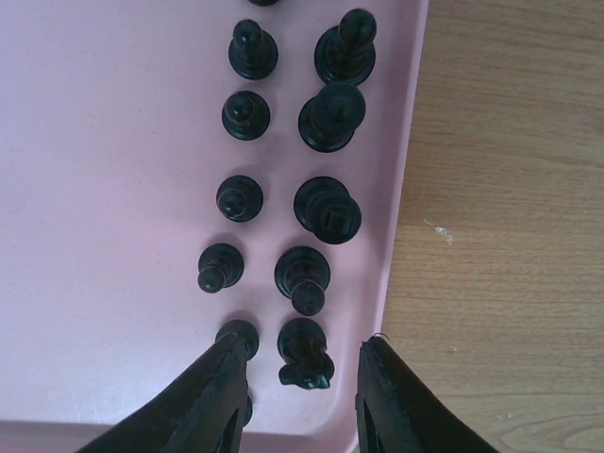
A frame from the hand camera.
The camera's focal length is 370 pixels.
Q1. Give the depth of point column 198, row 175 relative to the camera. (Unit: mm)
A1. ~126mm

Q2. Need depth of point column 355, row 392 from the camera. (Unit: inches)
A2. ~5.5in

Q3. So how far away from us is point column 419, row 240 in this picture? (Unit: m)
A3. ~0.136m

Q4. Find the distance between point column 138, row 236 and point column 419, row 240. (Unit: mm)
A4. ~101mm

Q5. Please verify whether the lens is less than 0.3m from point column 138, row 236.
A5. yes

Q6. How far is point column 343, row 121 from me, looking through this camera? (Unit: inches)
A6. ~3.5in

